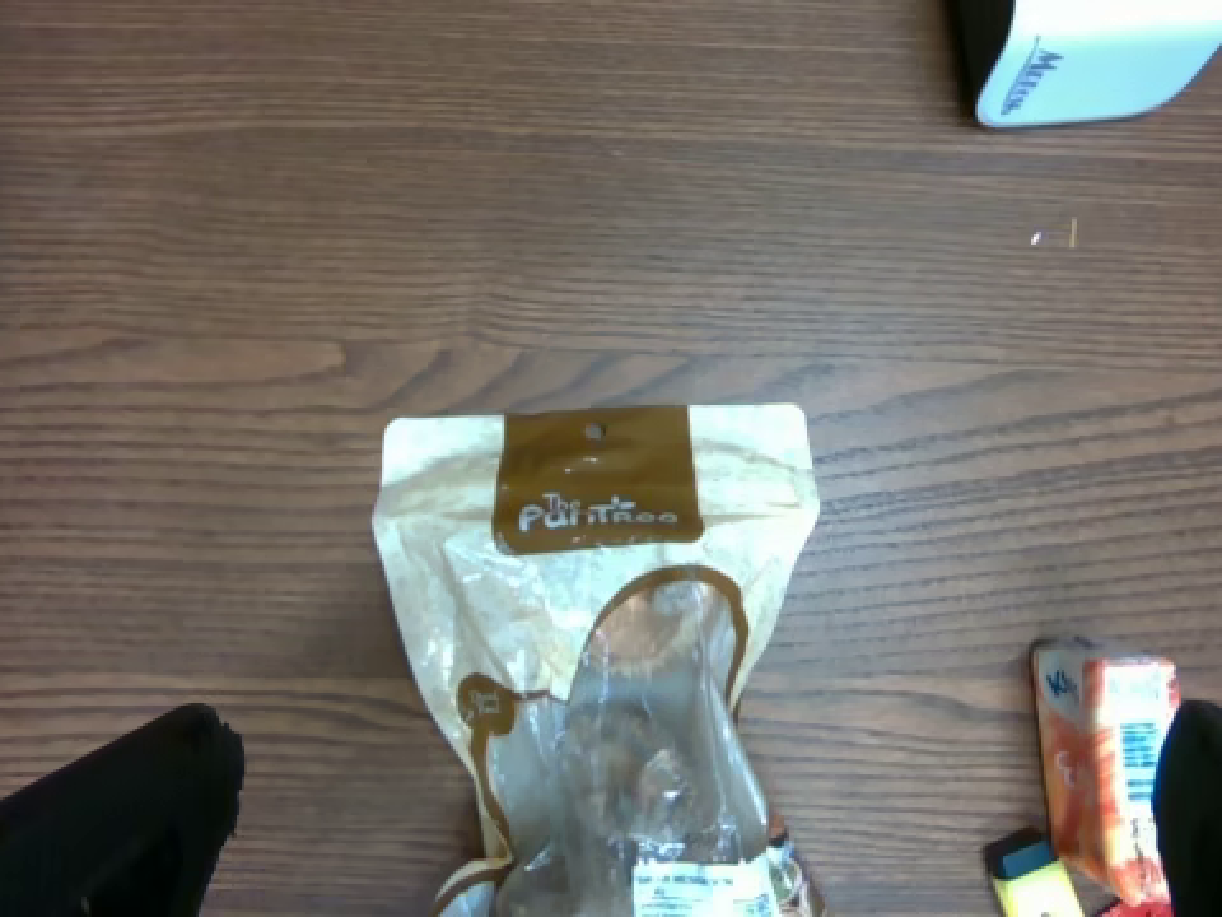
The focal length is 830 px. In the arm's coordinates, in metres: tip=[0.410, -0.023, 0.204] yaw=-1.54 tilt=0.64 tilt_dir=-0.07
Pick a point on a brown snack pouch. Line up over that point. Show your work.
Brown snack pouch: at (589, 533)
Spot straight below the gripper: (627, 658)
Offset right in the picture ≈ -0.014 m
Offset up in the picture ≈ 0.040 m
Picture right, in the arm's axes = (cos(yaw), sin(yaw)) = (cos(-1.54), sin(-1.54)) = (0.031, -1.000)
Picture up, in the arm's axes = (-sin(yaw), cos(yaw)) = (1.000, 0.031)
Move = offset right × picture right + offset up × picture up = -0.014 × (0.031, -1.000) + 0.040 × (1.000, 0.031) = (0.040, 0.015) m
New position = tip + move = (0.410, -0.023) + (0.040, 0.015) = (0.450, -0.008) m
Distance to move = √(0.040² + 0.015²) = 0.043 m
Lined up already (within 0.02 m)? 0.043 ≥ 0.02, so no
